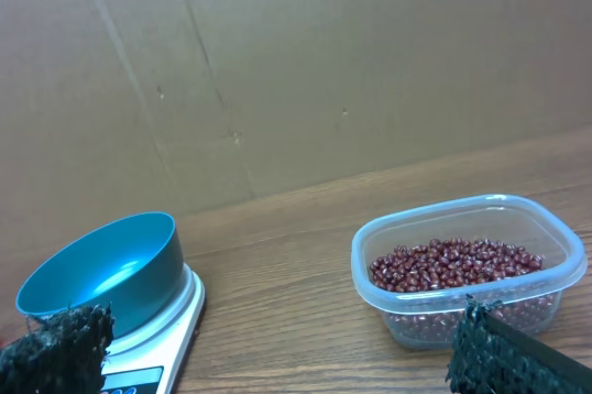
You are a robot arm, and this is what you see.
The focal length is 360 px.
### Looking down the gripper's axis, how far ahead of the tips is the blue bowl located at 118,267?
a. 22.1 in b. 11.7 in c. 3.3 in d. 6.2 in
b

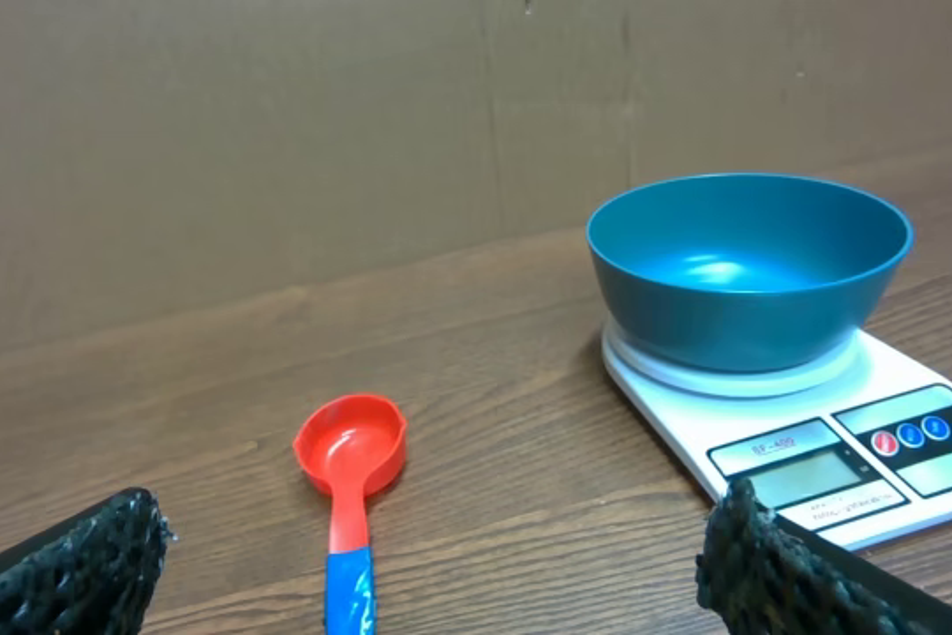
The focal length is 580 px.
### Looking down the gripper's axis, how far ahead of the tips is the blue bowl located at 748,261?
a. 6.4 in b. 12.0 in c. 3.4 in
b

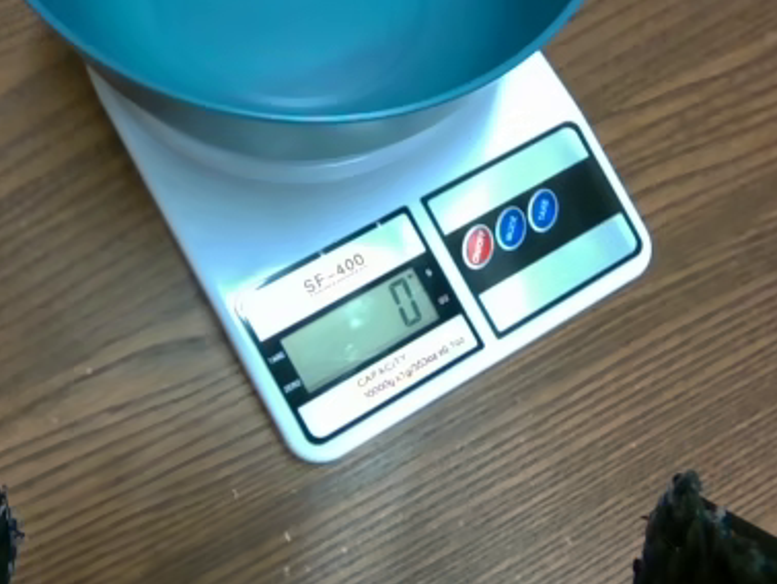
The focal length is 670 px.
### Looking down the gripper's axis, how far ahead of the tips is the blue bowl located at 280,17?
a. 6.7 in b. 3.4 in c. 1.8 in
a

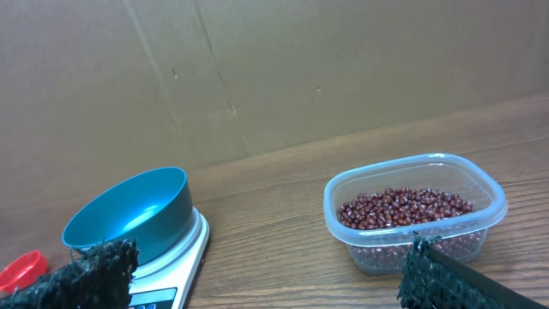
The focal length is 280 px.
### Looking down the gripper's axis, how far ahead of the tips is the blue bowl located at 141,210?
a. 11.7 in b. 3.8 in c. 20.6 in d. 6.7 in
a

